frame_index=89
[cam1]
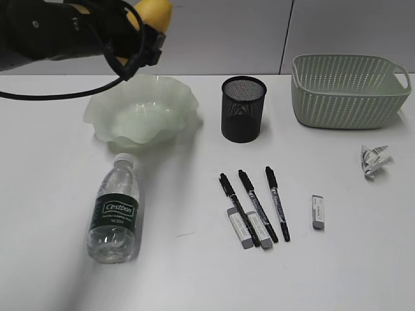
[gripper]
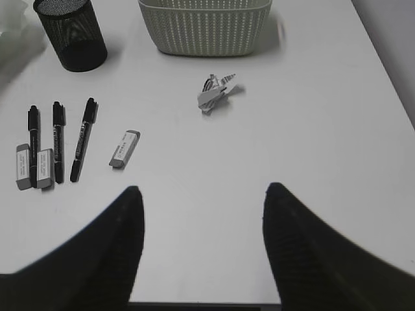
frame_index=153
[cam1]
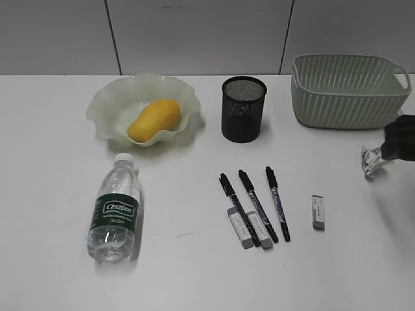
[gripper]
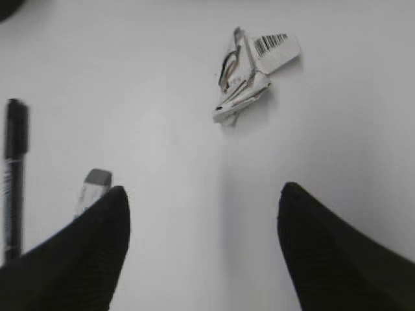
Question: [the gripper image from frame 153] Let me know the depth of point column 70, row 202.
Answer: 8.7 inches.

